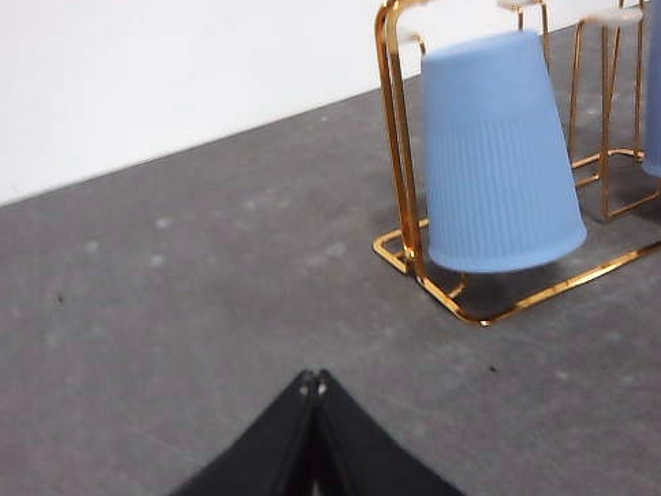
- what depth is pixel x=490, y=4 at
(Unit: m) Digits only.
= 0.833
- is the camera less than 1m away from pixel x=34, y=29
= Yes
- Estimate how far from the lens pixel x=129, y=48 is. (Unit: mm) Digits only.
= 672
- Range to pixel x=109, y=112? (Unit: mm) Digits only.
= 691
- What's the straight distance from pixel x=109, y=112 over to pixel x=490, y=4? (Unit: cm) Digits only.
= 50.6
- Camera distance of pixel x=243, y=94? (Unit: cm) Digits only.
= 74.2
